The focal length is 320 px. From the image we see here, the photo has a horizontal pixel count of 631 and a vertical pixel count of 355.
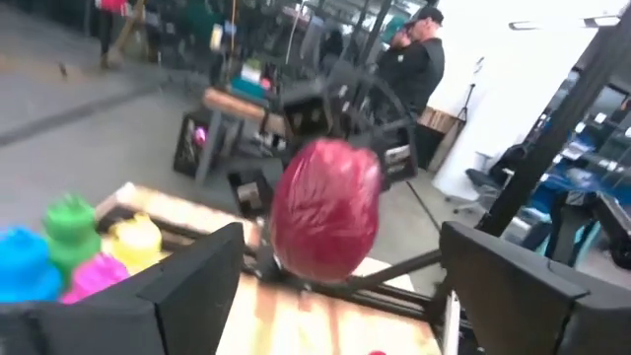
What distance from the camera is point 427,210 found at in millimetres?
4048

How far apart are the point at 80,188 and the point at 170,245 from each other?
1.855 m

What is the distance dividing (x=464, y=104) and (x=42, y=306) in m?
5.939

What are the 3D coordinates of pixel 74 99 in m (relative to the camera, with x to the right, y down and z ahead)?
(-2.431, -0.816, 3.154)

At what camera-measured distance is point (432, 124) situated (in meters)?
5.665

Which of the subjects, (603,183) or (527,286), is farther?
(603,183)

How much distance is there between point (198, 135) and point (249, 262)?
6.697 feet

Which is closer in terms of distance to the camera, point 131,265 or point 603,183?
point 131,265

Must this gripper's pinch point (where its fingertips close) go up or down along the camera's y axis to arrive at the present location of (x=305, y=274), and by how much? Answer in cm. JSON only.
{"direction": "down", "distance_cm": 4.2}

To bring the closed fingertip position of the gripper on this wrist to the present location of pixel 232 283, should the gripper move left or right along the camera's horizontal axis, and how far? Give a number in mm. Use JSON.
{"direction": "left", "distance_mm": 35}

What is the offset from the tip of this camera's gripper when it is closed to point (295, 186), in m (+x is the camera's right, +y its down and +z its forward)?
(-0.024, -0.015, 0.089)

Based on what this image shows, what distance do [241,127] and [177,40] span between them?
7.868 ft

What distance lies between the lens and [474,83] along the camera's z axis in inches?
202.00

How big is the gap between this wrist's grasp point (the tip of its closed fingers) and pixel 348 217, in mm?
80

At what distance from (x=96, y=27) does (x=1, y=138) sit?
3066mm

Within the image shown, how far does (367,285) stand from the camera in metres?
0.700

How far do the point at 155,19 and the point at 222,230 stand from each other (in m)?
5.160

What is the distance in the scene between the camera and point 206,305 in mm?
77

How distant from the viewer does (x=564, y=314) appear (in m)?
0.060

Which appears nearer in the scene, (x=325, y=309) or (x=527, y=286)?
(x=527, y=286)

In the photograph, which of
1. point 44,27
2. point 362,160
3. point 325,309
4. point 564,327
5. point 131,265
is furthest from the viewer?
point 44,27

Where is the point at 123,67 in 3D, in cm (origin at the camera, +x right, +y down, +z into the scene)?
(-283.8, -165.7, 462.7)

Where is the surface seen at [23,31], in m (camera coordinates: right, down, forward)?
(-4.046, -2.057, 4.350)

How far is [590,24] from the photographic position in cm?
302.8

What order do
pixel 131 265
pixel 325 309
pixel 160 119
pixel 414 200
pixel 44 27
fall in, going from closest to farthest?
pixel 131 265 → pixel 325 309 → pixel 160 119 → pixel 414 200 → pixel 44 27

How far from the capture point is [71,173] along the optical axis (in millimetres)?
2147

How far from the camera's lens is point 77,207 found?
0.385m
